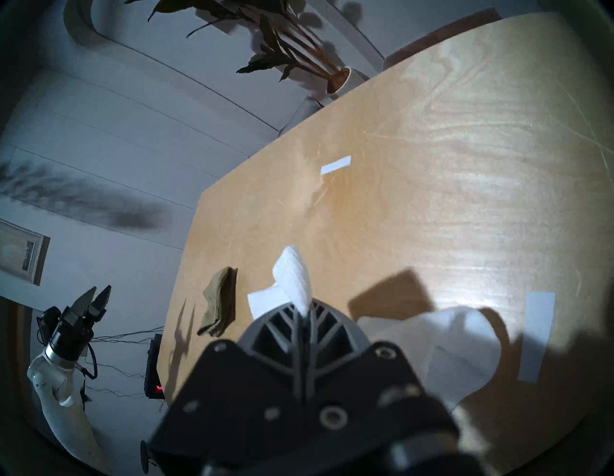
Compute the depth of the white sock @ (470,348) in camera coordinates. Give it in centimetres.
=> Around 11.2 cm.
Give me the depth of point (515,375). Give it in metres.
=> 0.090 m or so.
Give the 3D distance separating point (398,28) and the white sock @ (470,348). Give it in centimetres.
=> Approximately 180.7 cm.
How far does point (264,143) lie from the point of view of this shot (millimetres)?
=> Somewhere near 2402 mm.
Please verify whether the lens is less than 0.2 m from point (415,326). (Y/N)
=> Y.
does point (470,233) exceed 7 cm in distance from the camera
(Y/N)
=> Y.
